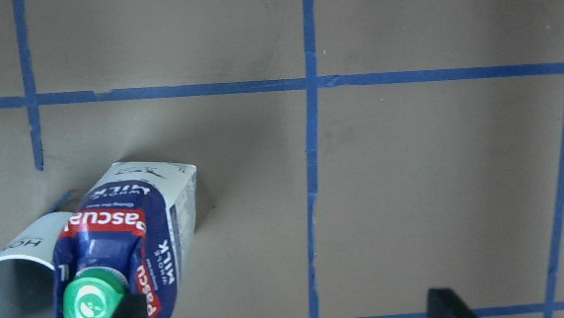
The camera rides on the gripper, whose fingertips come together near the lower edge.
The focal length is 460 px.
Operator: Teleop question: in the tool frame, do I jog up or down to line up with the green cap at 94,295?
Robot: Down
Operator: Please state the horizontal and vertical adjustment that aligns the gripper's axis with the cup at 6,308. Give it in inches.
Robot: Left: 8.4 in and down: 4.1 in
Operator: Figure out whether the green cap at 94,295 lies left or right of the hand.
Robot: Left
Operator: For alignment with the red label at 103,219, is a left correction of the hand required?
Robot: Yep
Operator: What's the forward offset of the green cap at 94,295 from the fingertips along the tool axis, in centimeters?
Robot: ~6.9 cm
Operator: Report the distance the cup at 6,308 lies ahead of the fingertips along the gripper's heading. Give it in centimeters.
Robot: ~20.6 cm
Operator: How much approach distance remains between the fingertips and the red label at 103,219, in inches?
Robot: ~3.7 in
